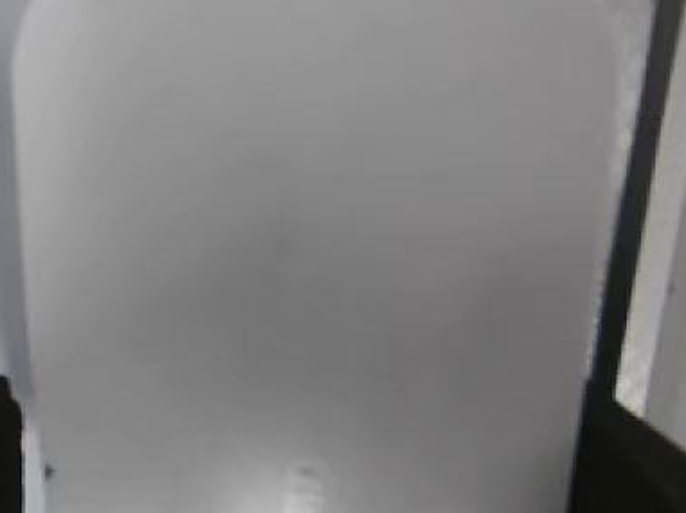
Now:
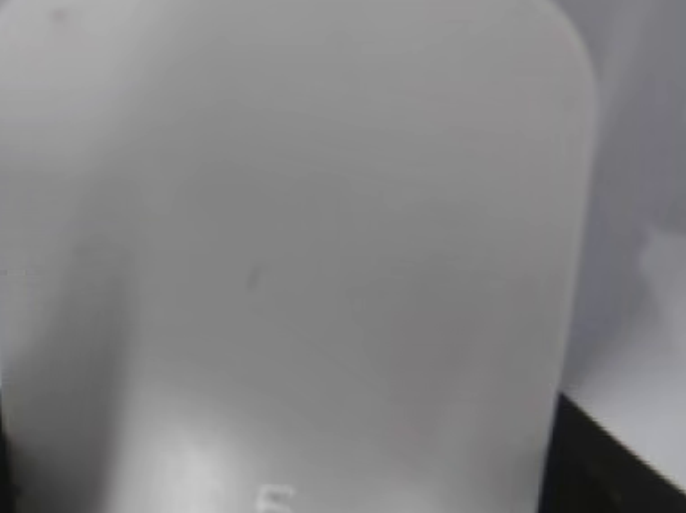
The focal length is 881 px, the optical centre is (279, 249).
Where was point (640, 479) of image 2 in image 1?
on the gripper
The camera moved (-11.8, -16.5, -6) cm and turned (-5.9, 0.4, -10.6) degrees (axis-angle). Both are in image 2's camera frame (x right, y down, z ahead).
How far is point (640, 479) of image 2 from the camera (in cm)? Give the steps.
In image 1: it moves with the camera, so can't triangulate
Estimated depth ≈ 8.8 cm
